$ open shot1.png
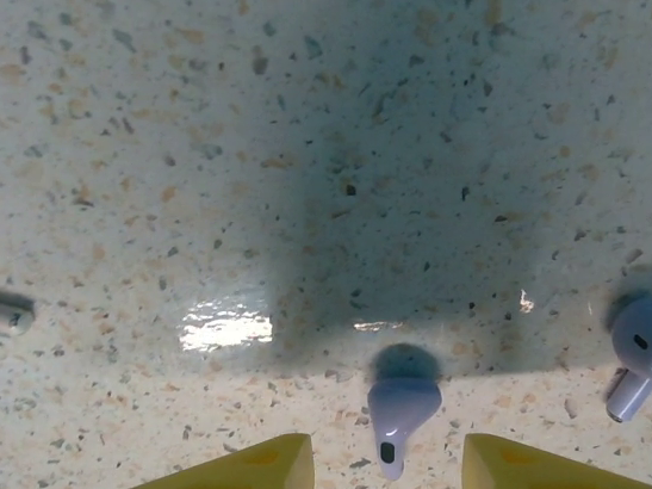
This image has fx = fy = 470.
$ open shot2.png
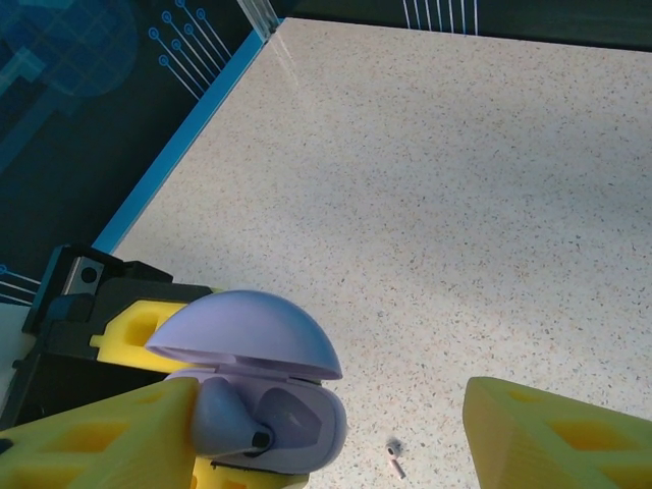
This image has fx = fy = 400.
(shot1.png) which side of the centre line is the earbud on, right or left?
Right.
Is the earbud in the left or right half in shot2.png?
Left.
